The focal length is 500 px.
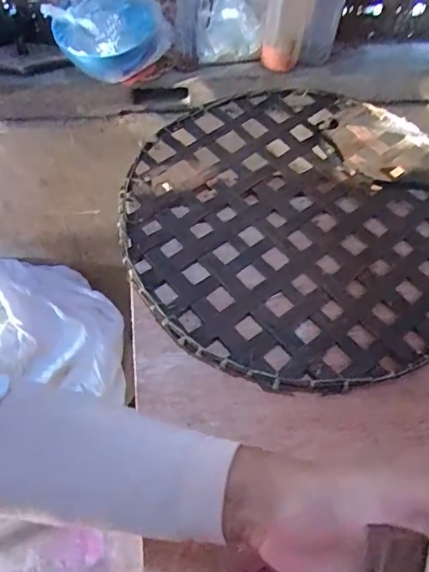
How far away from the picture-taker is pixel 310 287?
19.33 inches

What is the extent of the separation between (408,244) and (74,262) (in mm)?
828

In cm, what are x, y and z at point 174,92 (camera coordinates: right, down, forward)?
(-6.9, -33.1, 85.4)

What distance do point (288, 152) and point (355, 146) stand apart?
0.079 metres

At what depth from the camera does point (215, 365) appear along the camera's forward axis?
1.434 ft

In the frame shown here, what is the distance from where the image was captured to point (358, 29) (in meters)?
0.896

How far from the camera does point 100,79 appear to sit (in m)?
0.801

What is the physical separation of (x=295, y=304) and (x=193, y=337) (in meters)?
0.105

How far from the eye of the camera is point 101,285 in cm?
120.9

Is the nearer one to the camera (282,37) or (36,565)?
(282,37)

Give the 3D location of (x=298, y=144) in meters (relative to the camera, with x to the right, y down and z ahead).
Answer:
(0.099, -0.167, 0.593)

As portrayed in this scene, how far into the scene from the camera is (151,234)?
1.700 feet

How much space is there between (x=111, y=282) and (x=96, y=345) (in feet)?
0.577

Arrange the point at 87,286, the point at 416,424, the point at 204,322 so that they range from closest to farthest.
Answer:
the point at 416,424 < the point at 204,322 < the point at 87,286

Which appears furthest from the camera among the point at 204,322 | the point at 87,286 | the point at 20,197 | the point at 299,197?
the point at 87,286

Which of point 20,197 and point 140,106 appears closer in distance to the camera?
point 140,106

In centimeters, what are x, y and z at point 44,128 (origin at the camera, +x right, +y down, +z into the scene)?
(-30.1, -27.9, 87.5)

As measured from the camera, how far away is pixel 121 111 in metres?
0.856

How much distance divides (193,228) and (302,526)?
332 millimetres

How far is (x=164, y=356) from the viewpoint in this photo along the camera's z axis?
0.444 m

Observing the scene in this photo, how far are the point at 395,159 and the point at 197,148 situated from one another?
0.232 metres

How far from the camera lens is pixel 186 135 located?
59.7 centimetres

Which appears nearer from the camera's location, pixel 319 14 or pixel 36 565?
pixel 319 14
